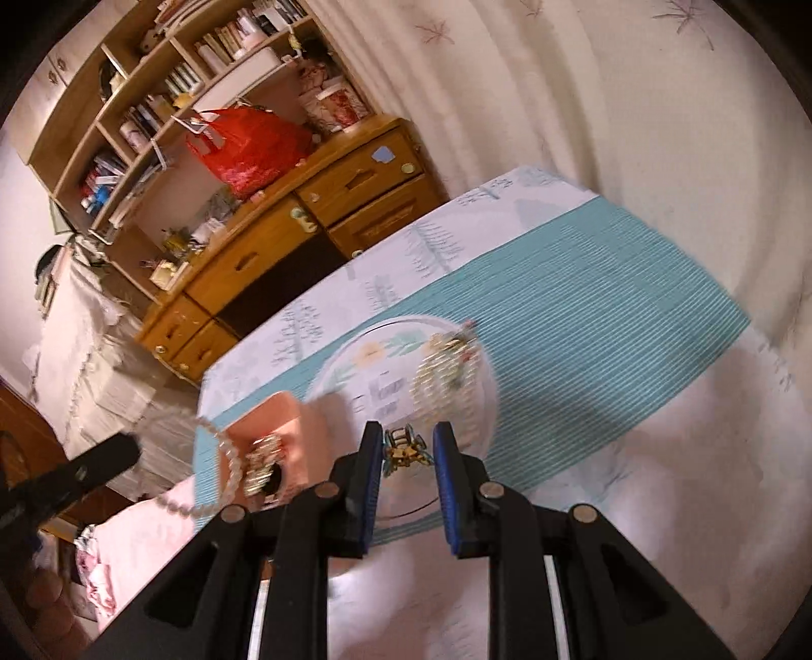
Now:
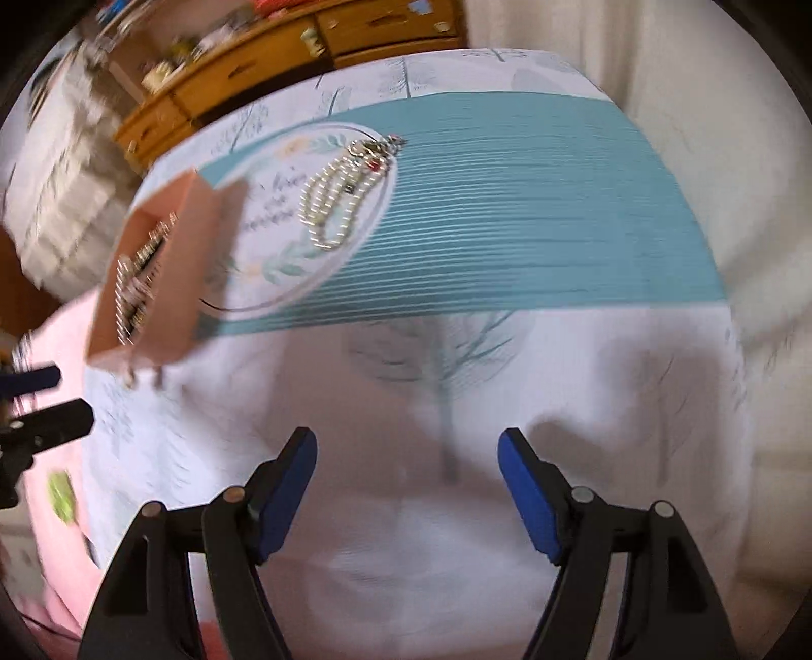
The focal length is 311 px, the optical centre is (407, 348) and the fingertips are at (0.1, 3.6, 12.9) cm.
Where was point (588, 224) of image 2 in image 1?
[645, 335]
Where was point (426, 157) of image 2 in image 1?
[504, 333]
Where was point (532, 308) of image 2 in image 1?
[637, 424]
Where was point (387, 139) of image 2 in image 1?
[462, 326]
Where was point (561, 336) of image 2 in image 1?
[663, 433]
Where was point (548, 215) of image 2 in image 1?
[617, 344]
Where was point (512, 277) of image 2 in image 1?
[615, 409]
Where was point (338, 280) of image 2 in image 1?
[490, 465]
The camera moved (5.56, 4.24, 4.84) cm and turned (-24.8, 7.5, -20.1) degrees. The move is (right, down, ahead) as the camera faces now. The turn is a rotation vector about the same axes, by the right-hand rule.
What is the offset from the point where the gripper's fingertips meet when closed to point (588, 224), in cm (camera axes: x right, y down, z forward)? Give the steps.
Same point in image 1: (645, 335)
Lens distortion: too large to triangulate
Estimated depth ≈ 16.0 cm
Right of the camera ≈ 11.4 cm
Down from the camera ≈ -7.8 cm
Offset = (right, down, depth) - fingertips = (11.4, -7.8, 16.0) - (0.1, 3.6, 12.9) = (11.3, -11.4, 3.1) cm
Between the fingers? no
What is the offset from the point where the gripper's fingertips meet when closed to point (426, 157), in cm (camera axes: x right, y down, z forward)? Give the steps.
Same point in image 1: (504, 333)
Lens distortion: too large to triangulate
Estimated depth ≈ 19.7 cm
Right of the camera ≈ 1.4 cm
Down from the camera ≈ -14.1 cm
Offset = (right, down, depth) - fingertips = (1.4, -14.1, 19.7) - (0.1, 3.6, 12.9) = (1.3, -17.7, 6.8) cm
Between the fingers? no
